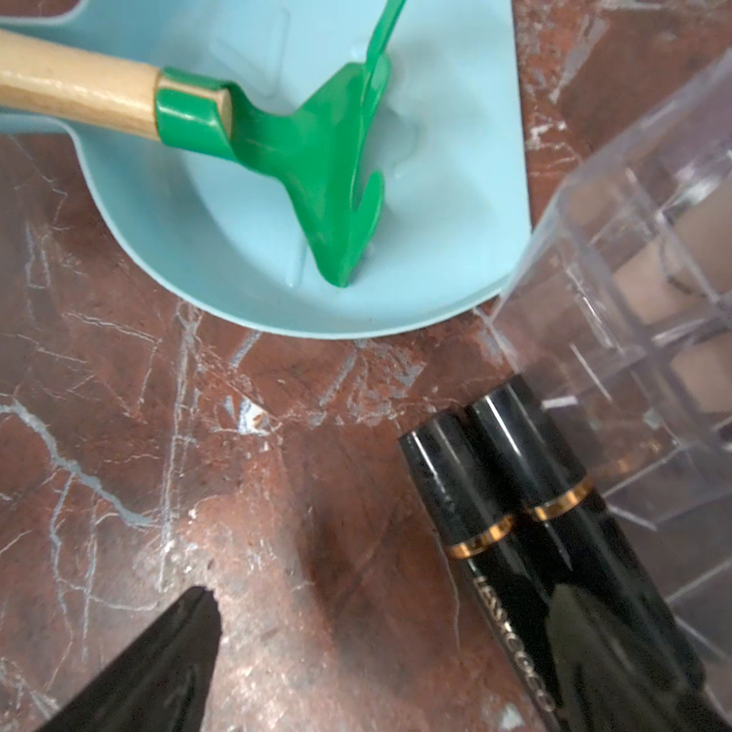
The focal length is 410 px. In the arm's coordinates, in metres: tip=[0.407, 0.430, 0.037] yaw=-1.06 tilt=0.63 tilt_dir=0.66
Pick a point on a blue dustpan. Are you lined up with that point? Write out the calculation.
Blue dustpan: at (197, 217)
Spot straight below the gripper: (393, 569)
Gap right in the picture ~ -0.063 m
Gap up in the picture ~ 0.101 m
Picture right, in the arm's axes = (cos(yaw), sin(yaw)) = (cos(-1.06), sin(-1.06)) = (0.489, -0.872)
Picture up, in the arm's axes = (-sin(yaw), cos(yaw)) = (0.872, 0.489)
Move = gap right * picture right + gap up * picture up = -0.063 * (0.489, -0.872) + 0.101 * (0.872, 0.489) = (0.057, 0.104) m
Goal = tip + move = (0.407, 0.430) + (0.057, 0.104) = (0.464, 0.534) m
Distance to move = sqrt(0.057**2 + 0.104**2) = 0.119 m
Lined up (within 0.02 m)? 0.119 >= 0.02, so no
